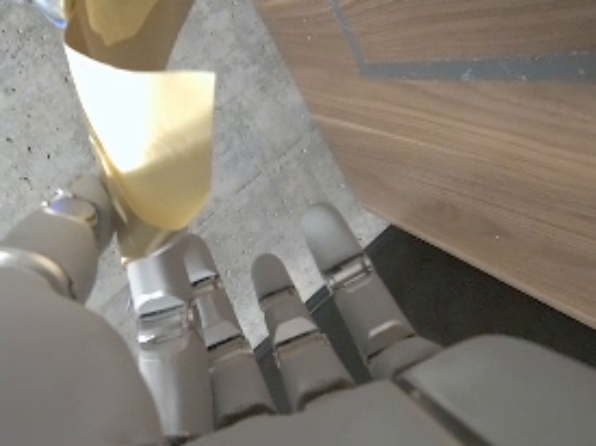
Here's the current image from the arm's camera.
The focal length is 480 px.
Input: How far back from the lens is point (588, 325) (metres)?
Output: 0.539
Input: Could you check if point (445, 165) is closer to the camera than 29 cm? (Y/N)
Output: N.
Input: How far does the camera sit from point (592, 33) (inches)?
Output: 13.5
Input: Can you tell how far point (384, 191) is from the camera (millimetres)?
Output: 759
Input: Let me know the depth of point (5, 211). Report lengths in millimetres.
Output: 670
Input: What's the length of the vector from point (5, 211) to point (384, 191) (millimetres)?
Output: 568
